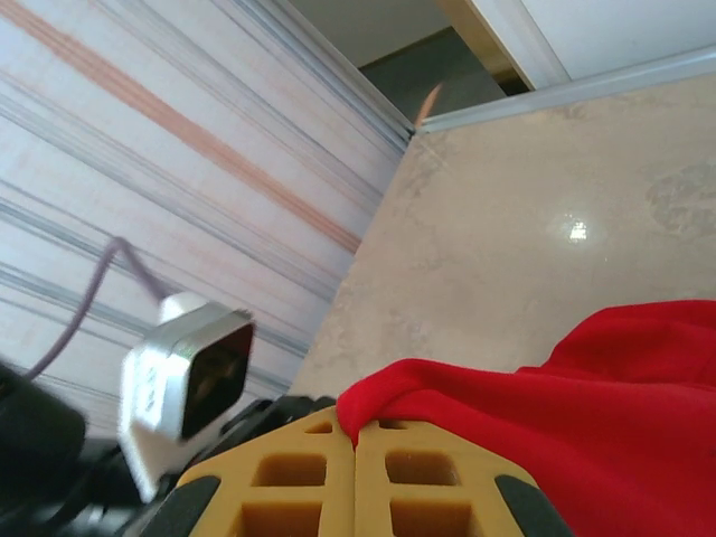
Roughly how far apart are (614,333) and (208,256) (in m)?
0.58

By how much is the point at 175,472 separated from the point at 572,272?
1.382 ft

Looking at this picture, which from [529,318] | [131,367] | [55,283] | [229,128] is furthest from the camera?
[229,128]

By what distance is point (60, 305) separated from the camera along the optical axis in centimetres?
60.6

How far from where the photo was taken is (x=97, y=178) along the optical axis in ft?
2.02

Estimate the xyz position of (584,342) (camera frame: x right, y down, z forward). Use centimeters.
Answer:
(20.3, 6.8, 38.8)

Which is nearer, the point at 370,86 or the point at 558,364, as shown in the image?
the point at 558,364

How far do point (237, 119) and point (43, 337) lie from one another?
42.8 centimetres

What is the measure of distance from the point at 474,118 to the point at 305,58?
1.013 feet

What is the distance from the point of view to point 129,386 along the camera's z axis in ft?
0.55

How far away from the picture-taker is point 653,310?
1.214 ft

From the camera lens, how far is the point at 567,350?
397 millimetres

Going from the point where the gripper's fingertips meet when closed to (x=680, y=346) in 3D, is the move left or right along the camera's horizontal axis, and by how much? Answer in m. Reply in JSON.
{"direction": "right", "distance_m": 0.248}

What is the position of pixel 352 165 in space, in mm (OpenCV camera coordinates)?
(-5, -193, 846)

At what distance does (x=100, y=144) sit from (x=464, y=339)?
0.56m

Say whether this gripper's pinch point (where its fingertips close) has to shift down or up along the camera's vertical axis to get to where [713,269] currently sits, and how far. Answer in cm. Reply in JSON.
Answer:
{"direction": "up", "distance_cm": 3.1}

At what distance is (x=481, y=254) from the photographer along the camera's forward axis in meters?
0.57

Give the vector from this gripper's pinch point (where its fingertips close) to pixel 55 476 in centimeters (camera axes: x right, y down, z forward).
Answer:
(-13.2, 5.8, 9.8)

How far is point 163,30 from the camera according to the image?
2.106 ft

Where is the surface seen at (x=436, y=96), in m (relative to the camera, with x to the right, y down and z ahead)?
(0.453, -0.940, 2.442)

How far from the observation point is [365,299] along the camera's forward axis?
0.71m

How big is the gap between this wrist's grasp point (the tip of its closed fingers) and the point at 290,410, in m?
0.14

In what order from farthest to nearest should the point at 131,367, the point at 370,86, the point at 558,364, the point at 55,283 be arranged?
the point at 370,86, the point at 55,283, the point at 558,364, the point at 131,367

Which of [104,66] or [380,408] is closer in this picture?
[380,408]

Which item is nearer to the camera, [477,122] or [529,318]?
[529,318]

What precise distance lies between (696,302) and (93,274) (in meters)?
0.70

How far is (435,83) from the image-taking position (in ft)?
8.27
